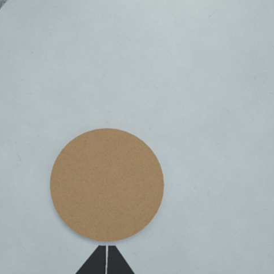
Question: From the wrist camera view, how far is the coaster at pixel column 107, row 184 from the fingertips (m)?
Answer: About 0.108 m

